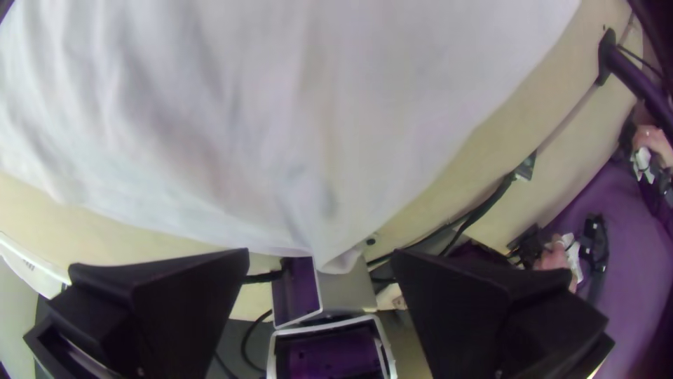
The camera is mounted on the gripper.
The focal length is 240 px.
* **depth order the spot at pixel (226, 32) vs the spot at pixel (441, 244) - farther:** The spot at pixel (441, 244)
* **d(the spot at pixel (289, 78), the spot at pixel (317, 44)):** 1.8 cm
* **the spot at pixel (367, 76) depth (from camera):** 9.0 cm
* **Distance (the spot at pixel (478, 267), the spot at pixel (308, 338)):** 13.5 cm
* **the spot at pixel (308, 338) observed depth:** 15.2 cm
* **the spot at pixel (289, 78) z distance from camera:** 8.6 cm
